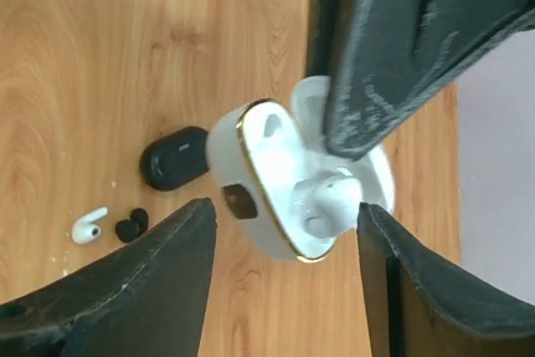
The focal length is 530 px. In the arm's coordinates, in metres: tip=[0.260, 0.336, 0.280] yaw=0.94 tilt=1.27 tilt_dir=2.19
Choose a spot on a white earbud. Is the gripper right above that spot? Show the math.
White earbud: pixel (334, 200)
Going straight down, the gripper lands at: (3, 256)
Gap right in the image: about 0.017 m
Gap up in the image: about 0.006 m
Image right, in the arm's axes = (cos(yaw), sin(yaw)) = (cos(0.94), sin(0.94)) = (0.590, 0.808)
Image up, in the arm's axes = (-sin(yaw), cos(yaw)) = (-0.808, 0.590)
Move = gap right * image right + gap up * image up = 0.017 * (0.590, 0.808) + 0.006 * (-0.808, 0.590) = (0.005, 0.017) m
Target = tip + move = (0.260, 0.336) + (0.005, 0.017) = (0.265, 0.353) m
Distance to move = sqrt(0.005^2 + 0.017^2) = 0.018 m
Lined up (within 0.02 m)? 0.018 < 0.02, so yes
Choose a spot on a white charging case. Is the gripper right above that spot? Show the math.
White charging case: pixel (268, 157)
Going straight down, the gripper lands at: (3, 256)
Gap right in the image: about 0.002 m
Gap up in the image: about 0.019 m
Image right, in the arm's axes = (cos(yaw), sin(yaw)) = (cos(0.94), sin(0.94)) = (0.590, 0.808)
Image up, in the arm's axes = (-sin(yaw), cos(yaw)) = (-0.808, 0.590)
Move = gap right * image right + gap up * image up = 0.002 * (0.590, 0.808) + 0.019 * (-0.808, 0.590) = (-0.014, 0.013) m
Target = tip + move = (0.260, 0.336) + (-0.014, 0.013) = (0.246, 0.349) m
Distance to move = sqrt((-0.014)^2 + 0.013^2) = 0.019 m
Lined up (within 0.02 m)? 0.019 < 0.02, so yes
